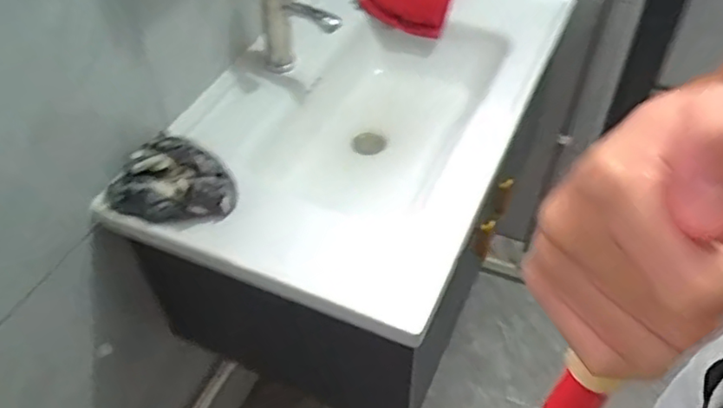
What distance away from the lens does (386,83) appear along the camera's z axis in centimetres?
114.2

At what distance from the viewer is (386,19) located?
3.850ft

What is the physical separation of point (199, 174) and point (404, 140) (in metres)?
0.414

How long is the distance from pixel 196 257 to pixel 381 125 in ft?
1.487

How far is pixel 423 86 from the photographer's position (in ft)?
3.761

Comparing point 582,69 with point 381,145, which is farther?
point 582,69

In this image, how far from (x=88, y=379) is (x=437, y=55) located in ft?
2.730

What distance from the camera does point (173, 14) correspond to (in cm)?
92.4

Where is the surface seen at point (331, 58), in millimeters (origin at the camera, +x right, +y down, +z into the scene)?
(-52, -251, 1083)

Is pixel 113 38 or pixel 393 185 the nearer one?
pixel 113 38

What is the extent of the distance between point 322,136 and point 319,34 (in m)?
0.173

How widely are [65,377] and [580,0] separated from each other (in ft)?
3.743

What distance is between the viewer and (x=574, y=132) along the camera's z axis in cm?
139.0

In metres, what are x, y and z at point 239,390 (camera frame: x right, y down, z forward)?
(-0.274, 0.419, 1.410)

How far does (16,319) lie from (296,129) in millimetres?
502

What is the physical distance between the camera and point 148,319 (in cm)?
105.4

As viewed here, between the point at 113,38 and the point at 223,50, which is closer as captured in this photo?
the point at 113,38

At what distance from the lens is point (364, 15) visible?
3.830 ft

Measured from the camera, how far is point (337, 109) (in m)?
1.089

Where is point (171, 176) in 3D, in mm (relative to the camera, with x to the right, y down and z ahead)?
(-249, -36, 818)

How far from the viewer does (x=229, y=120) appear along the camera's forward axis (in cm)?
97.2

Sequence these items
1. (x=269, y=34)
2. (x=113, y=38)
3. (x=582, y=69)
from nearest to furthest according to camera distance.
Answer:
(x=113, y=38), (x=269, y=34), (x=582, y=69)

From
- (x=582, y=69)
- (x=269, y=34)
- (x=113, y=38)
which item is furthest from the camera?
(x=582, y=69)
